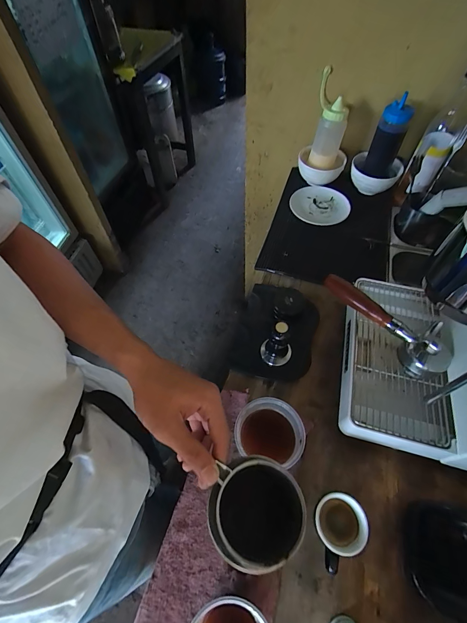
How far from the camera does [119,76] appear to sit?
1.348m

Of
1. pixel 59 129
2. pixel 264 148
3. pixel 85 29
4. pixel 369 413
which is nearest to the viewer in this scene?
pixel 369 413

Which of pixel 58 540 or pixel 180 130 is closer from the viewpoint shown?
pixel 58 540

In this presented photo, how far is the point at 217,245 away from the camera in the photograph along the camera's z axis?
1.792m

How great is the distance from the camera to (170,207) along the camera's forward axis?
198.5 centimetres

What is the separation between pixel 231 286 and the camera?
1.593 m

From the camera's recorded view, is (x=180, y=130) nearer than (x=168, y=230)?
No

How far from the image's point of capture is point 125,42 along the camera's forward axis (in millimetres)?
1720

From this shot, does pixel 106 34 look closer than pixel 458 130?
No

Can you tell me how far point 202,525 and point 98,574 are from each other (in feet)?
0.465

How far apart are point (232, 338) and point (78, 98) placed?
131.8 cm

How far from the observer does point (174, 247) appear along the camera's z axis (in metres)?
1.803

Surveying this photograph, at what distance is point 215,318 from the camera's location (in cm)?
151.8

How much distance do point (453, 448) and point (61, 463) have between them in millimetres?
479

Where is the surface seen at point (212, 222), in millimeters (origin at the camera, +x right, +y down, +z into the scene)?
(-132, -569, 1880)

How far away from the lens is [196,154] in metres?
2.214

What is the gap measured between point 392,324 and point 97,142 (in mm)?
1714

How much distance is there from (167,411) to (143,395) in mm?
27

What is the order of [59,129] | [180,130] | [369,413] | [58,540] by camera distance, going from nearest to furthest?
[58,540]
[369,413]
[59,129]
[180,130]

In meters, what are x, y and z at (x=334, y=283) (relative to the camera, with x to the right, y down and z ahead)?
(0.173, -0.047, 0.505)

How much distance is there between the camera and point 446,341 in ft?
1.508

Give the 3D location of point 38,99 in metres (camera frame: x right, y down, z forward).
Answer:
(-0.629, -0.686, 0.953)

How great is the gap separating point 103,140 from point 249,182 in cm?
100.1
